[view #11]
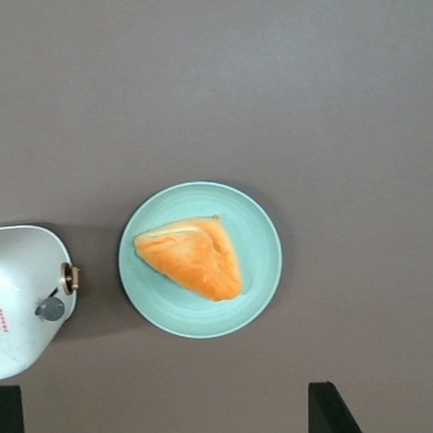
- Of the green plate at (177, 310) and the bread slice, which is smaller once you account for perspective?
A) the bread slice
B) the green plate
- A
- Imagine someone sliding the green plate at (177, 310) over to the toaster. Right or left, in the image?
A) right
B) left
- B
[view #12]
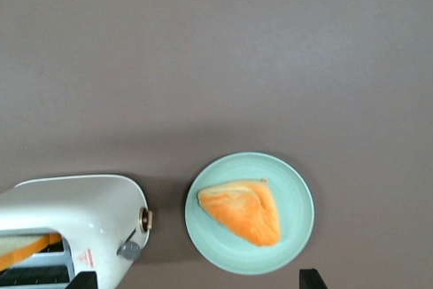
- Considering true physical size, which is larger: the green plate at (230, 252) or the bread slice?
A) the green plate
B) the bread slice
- A
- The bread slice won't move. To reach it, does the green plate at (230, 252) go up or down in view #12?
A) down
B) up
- B
